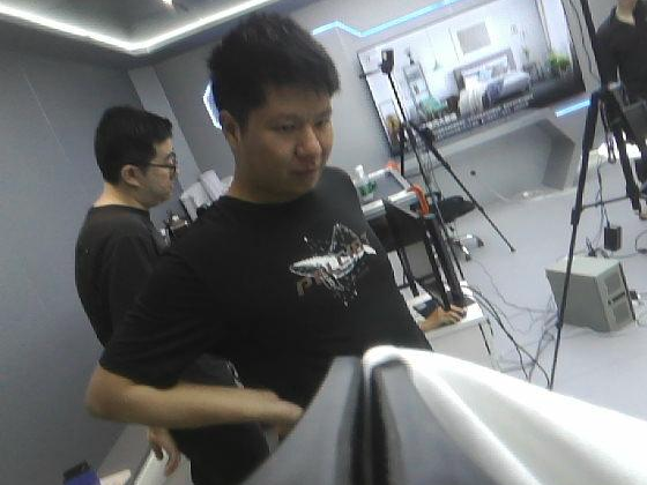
Please tell me the depth of the cloth at [119, 248] as seen from the camera. Give it in millimetres.

1097 mm.

how wide would u say the sleeve at [173, 323] is
Give it in millimetres.

104 mm.

Give the depth of the T-shirt at [281, 289] relative to the camera. Give it in millimetres.

735 mm.

Work out how far the sleeve at [173, 323] is from the camera's viewpoint. Give it in millimetres.

715 mm.

